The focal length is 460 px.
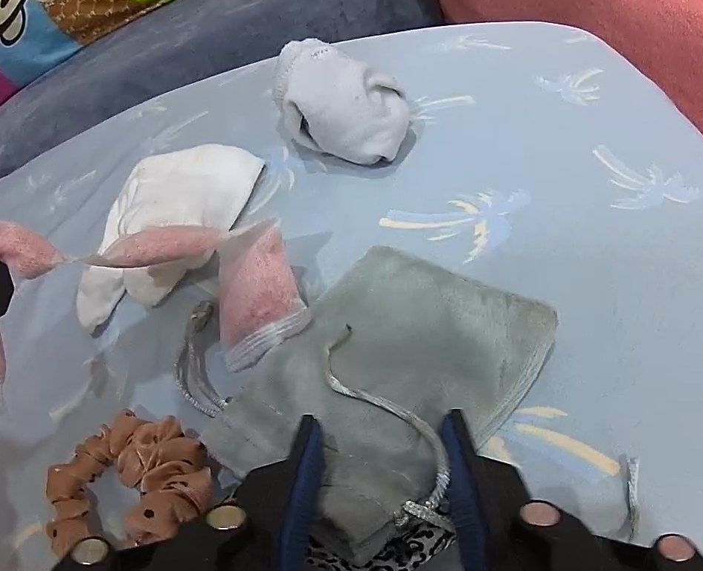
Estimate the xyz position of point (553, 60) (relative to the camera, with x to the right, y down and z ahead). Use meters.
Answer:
(0.123, -0.145, 0.246)

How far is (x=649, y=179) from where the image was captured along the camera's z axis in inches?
6.52

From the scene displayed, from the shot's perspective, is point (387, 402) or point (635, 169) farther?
point (635, 169)

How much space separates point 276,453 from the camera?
0.117 m

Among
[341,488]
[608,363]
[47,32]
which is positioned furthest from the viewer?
[47,32]

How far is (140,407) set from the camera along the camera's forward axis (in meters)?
0.153

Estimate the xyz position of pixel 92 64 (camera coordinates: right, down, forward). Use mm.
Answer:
(-412, -355, 585)

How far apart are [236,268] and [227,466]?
0.218ft

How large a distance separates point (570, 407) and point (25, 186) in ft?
1.446

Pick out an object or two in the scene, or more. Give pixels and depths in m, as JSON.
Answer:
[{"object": "brown dotted scrunchie", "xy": [127, 474], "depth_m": 0.118}, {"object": "leopard-print scrunchie", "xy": [380, 551], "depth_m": 0.092}, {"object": "grey drawstring pouch", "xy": [425, 340], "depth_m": 0.137}]

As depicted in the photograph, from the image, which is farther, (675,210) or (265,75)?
(265,75)

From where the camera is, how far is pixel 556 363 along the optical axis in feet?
0.417

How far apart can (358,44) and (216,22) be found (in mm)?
329

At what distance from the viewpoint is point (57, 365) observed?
17.8cm

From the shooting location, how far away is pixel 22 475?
0.146 meters

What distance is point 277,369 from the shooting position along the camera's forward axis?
137 mm

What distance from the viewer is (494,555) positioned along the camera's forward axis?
66 mm

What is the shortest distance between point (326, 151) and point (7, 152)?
0.505m
